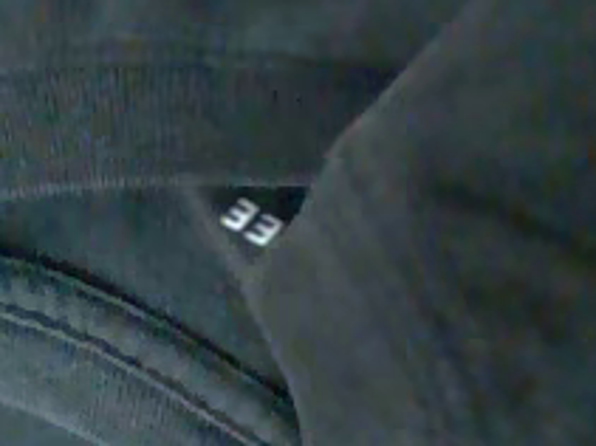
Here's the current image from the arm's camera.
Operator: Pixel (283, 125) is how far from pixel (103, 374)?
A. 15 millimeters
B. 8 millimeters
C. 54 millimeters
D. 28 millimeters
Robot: C
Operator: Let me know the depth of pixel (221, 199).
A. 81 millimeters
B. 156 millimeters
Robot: B
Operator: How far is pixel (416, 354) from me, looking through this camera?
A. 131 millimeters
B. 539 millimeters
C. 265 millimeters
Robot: A
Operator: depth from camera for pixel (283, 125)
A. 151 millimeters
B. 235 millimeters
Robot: A
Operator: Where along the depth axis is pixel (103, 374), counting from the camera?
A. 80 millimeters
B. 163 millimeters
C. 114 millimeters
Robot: B
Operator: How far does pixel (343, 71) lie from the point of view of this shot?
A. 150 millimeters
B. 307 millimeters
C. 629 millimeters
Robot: A
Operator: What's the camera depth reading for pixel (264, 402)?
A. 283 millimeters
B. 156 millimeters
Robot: B
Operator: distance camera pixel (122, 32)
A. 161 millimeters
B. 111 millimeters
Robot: A
